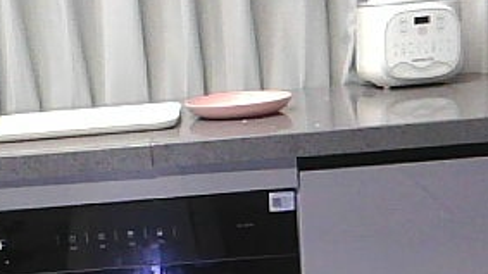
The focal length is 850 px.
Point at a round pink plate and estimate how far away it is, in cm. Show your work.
Position in the image: (262, 107)
Edge pixels: (187, 107), (287, 102)
Size in the image = sqrt((287 - 187)**2 + (107 - 102)**2) = 100 px
Real size ~ 18.4 cm
Depth = focal length * real size / size in the image = 850 * 18.4 / 100 = 156.4 cm
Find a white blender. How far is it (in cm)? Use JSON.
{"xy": [407, 6], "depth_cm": 168.8}
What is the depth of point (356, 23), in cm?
182.4
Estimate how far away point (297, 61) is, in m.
1.926
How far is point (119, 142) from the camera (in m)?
1.383
